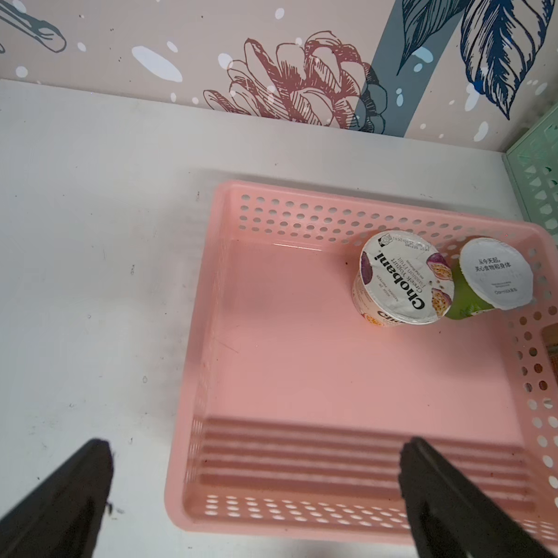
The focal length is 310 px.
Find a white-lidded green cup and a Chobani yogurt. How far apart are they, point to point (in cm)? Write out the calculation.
White-lidded green cup: at (494, 275), depth ≈ 30.0 cm
Chobani yogurt: at (402, 282), depth ≈ 30.2 cm
Difference in the image plane ≈ 8.8 cm
Depth difference = 30.2 − 30.0 = 0.2 cm
Distance = √(difference in the image plane² + depth difference²) = √(8.8² + 0.2²) = 8.8 cm
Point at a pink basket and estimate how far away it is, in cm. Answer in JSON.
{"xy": [298, 507], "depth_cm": 23.2}
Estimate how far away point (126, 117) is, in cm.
43.2
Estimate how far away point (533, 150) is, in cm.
43.3
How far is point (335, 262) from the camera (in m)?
0.366
